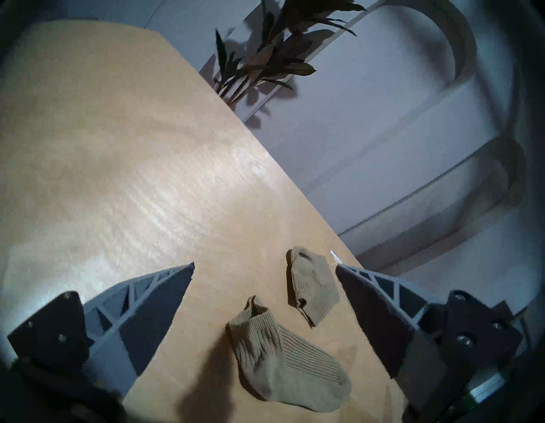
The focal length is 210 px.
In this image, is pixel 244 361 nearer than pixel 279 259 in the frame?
Yes

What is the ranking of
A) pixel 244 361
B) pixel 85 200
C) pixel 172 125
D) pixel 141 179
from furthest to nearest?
pixel 172 125 → pixel 141 179 → pixel 244 361 → pixel 85 200

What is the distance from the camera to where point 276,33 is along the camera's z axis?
1100 mm

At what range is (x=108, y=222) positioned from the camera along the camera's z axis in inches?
5.85

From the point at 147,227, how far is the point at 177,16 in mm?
2114

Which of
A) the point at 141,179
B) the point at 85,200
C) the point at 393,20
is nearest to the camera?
the point at 85,200

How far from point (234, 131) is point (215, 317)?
34.8 cm

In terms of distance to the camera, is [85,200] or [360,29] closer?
[85,200]

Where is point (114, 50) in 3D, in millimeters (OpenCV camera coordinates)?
(-238, -246, 252)

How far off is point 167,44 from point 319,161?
5.072 ft

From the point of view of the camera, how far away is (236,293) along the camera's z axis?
209 mm

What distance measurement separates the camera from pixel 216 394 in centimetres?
13.7

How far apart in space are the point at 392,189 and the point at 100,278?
1.86m

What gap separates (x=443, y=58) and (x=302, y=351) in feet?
6.82

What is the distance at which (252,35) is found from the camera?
127.6 cm

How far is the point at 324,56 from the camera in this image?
55.35 inches

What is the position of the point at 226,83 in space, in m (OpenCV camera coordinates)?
(-0.296, -0.877, 1.356)

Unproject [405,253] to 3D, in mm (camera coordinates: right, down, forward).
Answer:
(1445, 462, 2066)

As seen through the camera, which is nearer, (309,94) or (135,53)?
(135,53)

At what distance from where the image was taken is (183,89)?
1.135ft

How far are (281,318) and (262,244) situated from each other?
9.6 cm

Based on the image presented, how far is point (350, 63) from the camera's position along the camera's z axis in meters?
1.39

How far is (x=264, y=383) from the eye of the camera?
151mm
